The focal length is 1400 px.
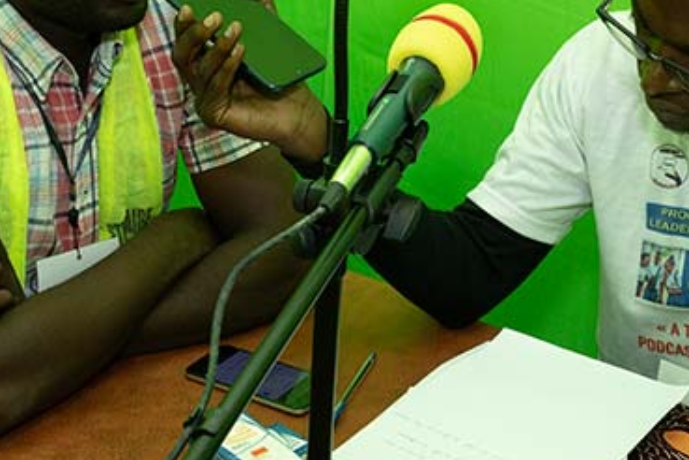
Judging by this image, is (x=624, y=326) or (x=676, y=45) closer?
(x=676, y=45)

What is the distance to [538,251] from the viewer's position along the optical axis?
210cm

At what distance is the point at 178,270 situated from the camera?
1.87 meters

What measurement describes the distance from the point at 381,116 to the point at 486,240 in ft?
2.79

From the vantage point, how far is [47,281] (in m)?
1.86

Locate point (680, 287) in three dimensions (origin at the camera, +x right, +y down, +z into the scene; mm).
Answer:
(479, 81, 2005)

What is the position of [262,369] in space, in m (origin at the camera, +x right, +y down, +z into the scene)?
(-0.06, 0.10, 1.00)

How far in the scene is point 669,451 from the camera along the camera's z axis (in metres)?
1.68

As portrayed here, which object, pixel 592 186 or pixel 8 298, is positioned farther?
pixel 592 186

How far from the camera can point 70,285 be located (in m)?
1.77

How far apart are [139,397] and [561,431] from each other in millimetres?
521

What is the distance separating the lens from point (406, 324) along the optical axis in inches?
76.9

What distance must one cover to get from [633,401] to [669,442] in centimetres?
6

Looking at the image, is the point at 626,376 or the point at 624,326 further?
the point at 624,326

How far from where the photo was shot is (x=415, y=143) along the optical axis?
1.28 m

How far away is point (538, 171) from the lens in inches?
81.6

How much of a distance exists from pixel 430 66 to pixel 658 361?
0.91m

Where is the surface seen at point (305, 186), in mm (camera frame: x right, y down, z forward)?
(-33, -37, 1158)

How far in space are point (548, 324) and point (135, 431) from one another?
4.49 ft

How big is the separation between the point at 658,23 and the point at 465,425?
21.3 inches

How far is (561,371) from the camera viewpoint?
1789mm
